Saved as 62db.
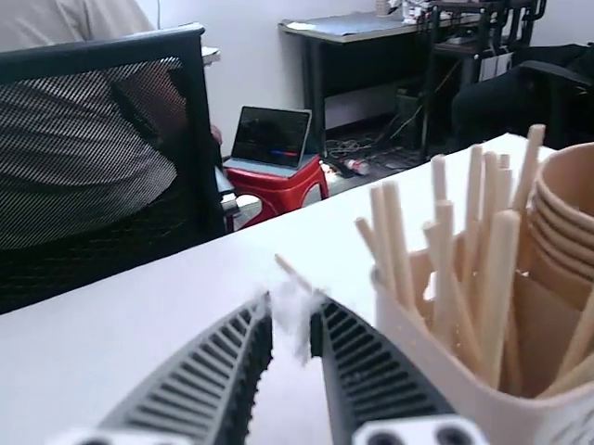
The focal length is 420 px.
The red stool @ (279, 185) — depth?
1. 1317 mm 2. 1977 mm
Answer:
1
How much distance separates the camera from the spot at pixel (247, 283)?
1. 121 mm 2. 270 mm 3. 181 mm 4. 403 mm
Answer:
4
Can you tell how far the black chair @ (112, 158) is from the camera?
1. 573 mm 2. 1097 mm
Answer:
1
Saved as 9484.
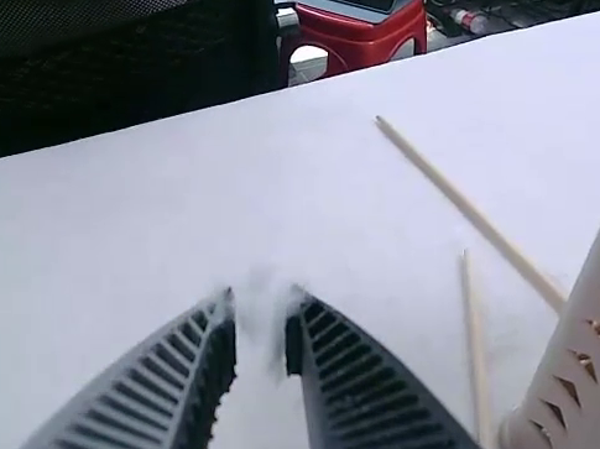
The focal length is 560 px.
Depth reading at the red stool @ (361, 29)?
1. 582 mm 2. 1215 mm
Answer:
2
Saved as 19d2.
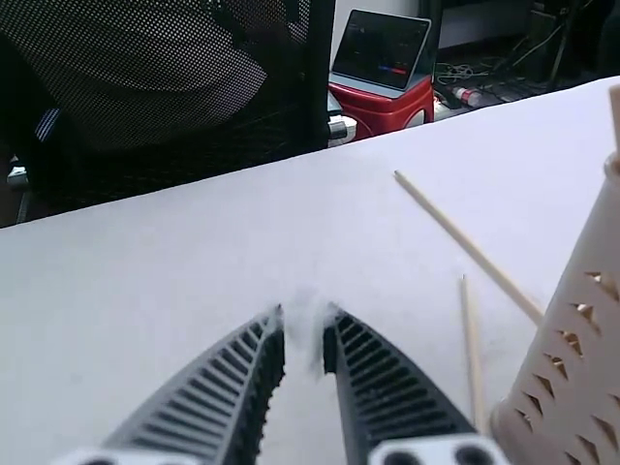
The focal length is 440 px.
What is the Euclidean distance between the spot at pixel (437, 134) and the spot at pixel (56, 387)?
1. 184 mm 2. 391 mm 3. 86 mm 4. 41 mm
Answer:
2
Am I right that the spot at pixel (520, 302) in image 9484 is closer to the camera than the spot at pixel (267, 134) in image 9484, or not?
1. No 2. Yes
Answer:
2
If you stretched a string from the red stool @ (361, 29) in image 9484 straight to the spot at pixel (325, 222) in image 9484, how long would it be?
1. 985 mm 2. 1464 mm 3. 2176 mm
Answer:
1
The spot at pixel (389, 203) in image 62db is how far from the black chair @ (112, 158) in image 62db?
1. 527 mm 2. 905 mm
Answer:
1
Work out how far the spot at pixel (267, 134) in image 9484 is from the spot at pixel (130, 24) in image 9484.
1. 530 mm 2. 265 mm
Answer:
2
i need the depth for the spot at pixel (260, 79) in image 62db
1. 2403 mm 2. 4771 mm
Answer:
1
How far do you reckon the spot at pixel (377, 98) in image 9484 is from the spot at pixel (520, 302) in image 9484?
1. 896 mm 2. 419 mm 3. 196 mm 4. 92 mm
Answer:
3
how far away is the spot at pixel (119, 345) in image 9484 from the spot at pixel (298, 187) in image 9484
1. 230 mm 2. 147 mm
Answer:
2
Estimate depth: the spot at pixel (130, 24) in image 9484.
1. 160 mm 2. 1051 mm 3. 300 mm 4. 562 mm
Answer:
4
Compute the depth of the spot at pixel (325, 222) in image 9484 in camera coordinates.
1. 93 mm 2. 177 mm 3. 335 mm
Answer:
3
